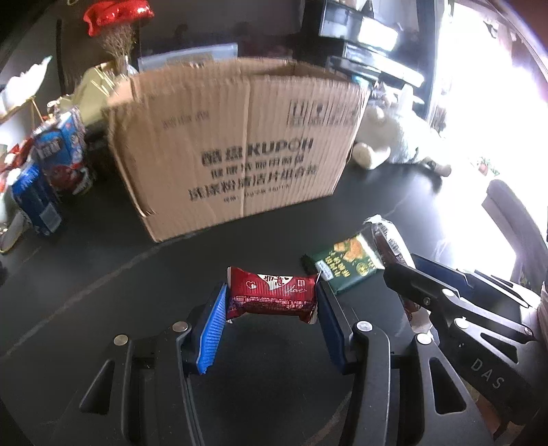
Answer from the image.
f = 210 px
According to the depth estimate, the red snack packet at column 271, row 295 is 4.5 inches from the camera.
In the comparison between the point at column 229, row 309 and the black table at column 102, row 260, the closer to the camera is the point at column 229, row 309.
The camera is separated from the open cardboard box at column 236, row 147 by 6.3 inches.
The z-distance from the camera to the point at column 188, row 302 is 6.7 inches.
